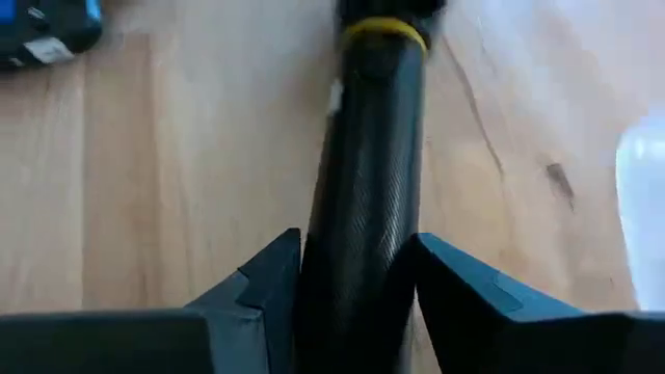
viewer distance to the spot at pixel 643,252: 0.137 m
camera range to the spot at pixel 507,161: 0.155 m
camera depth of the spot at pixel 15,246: 0.129 m
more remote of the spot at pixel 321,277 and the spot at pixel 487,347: The spot at pixel 321,277
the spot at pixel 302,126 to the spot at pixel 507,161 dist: 0.097 m
